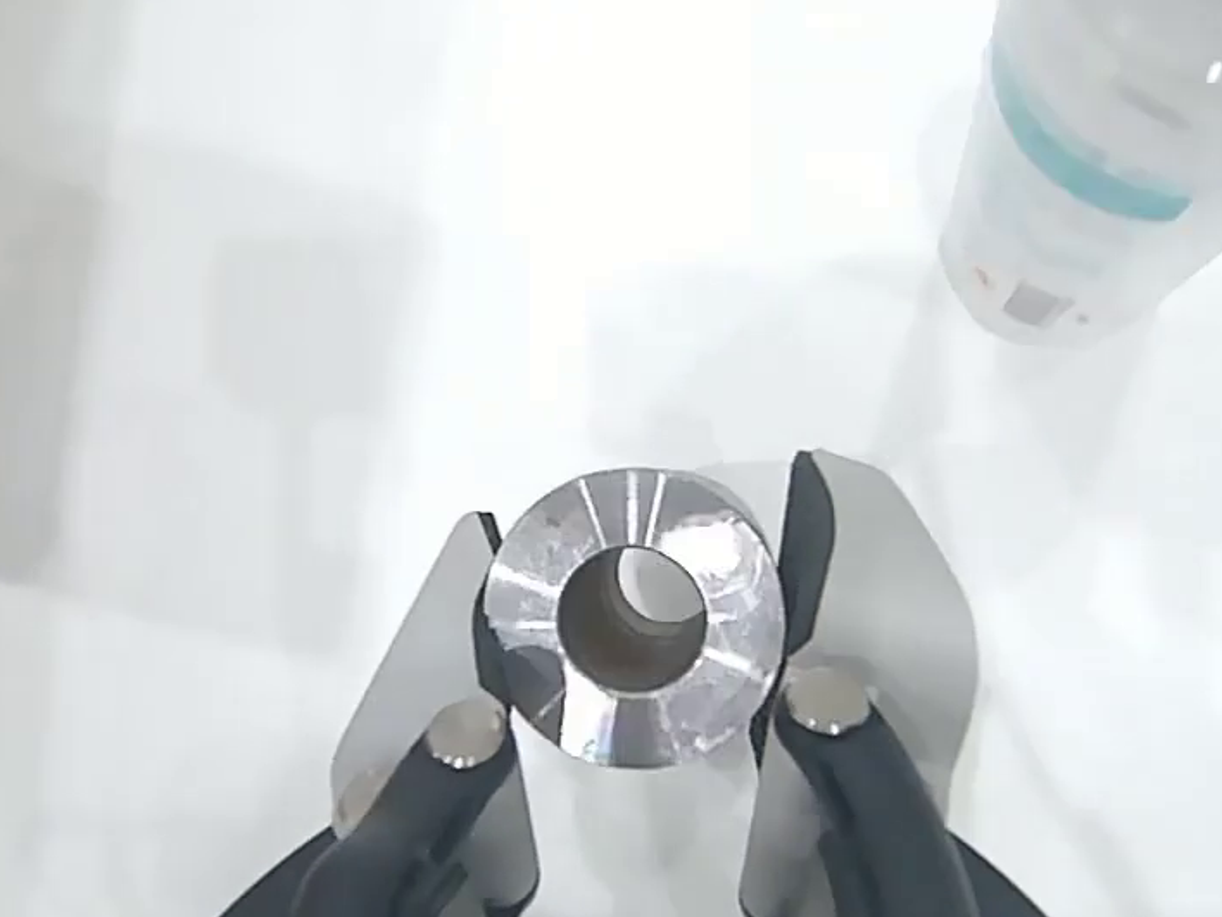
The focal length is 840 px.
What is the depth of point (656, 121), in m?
0.171
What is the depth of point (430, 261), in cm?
18.5
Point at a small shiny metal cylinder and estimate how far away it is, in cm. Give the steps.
Pixel: (711, 653)
Opposite edges: (635, 468), (635, 769)
Span in pixels = 769 - 468 = 301 px
Actual span ≈ 3.5 cm
Depth = focal length * actual span / span in pixels = 840 * 3.5 / 301 = 9.8 cm
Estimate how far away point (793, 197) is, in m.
0.164
